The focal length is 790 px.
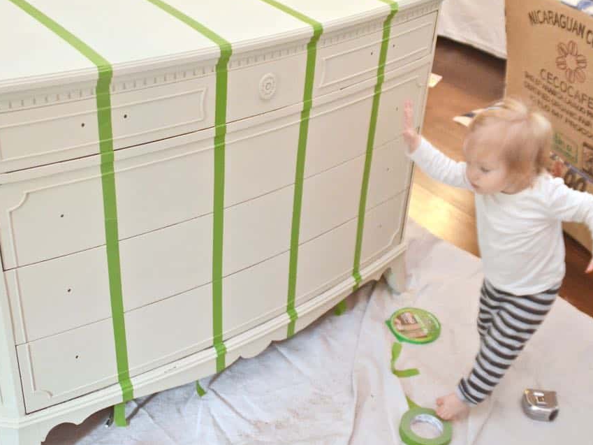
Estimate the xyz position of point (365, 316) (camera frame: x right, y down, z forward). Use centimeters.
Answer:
(19, 25, 213)

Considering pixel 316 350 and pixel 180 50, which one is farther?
pixel 316 350

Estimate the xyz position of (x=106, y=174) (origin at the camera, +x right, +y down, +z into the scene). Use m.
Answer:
(-0.34, -0.08, 1.40)

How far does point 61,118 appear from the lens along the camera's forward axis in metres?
1.29

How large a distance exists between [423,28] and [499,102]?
398mm

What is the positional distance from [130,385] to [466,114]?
6.57ft

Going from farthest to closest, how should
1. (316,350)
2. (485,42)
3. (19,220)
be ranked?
1. (485,42)
2. (316,350)
3. (19,220)

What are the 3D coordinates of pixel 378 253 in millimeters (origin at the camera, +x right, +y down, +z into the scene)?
(219, 84, 2111)

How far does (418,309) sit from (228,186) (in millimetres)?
825

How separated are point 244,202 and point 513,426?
84cm

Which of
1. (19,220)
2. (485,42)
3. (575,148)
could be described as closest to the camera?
(19,220)

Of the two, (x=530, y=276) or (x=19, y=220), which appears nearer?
(x=19, y=220)

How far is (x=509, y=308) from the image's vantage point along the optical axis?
1690mm

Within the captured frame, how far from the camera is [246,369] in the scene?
6.40 ft

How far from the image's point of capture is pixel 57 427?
1.75 meters

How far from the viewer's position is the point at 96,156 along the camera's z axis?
136 cm

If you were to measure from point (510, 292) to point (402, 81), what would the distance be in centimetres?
56

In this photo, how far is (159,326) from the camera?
165 cm

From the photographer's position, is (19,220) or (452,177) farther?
(452,177)

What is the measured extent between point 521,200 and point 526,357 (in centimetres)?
67

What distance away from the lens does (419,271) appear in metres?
2.34

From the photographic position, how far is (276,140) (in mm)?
1629

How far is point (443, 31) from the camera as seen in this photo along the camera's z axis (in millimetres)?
3901
